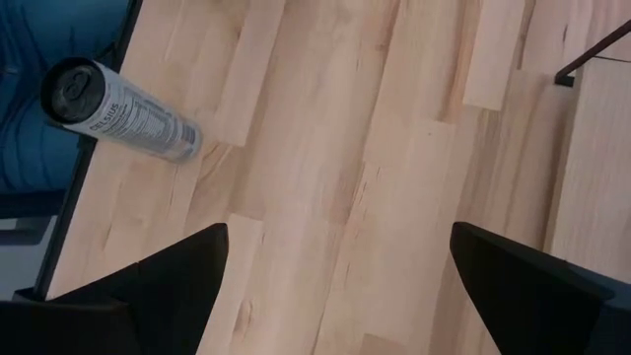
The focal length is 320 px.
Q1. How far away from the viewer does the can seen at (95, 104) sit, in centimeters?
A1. 24.1 centimeters

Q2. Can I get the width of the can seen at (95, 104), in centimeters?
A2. 5.1 centimeters

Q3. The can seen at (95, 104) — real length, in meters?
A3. 0.157 meters

